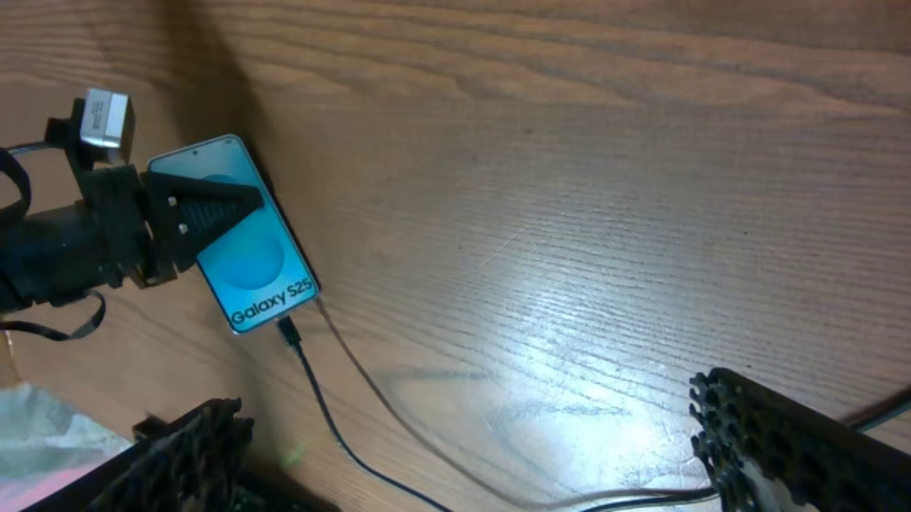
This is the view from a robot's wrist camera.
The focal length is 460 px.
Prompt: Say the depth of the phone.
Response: 13.9 inches.

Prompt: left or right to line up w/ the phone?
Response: Left.

